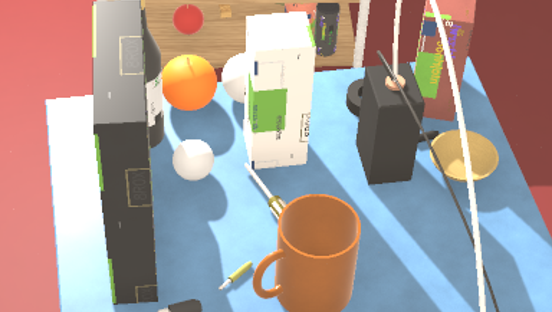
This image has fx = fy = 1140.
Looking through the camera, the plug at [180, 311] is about 1.26 m away.
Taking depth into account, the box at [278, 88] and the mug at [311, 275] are 0.24 m apart.
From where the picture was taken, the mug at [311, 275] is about 1.23 m away.
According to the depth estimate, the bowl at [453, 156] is 1.46 m from the camera.
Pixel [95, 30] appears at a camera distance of 1.17 m.
